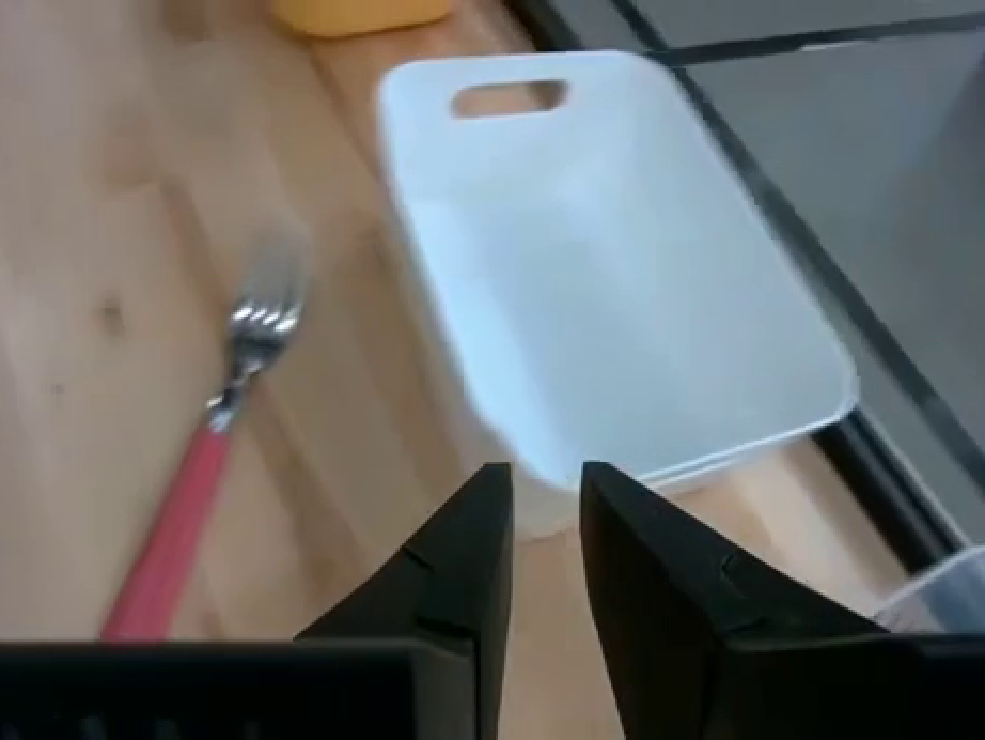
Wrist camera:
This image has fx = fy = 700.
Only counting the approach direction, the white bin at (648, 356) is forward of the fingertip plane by 21.6cm.
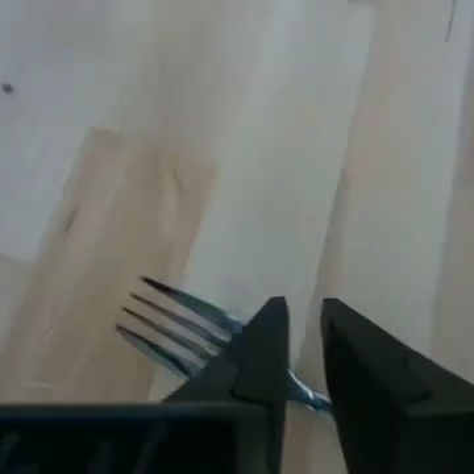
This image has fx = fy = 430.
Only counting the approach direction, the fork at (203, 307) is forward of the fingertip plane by 2.3cm.
